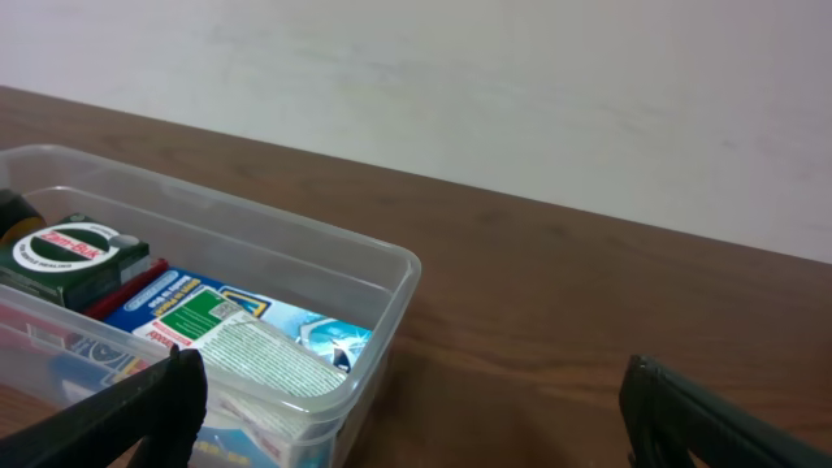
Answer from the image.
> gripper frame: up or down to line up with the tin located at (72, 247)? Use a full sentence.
In the gripper's own frame, pointing straight at the tin located at (72, 247) requires the gripper to move down.
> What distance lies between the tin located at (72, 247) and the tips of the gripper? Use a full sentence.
Right now, the tin located at (72, 247) is 27.1 cm from the gripper tips.
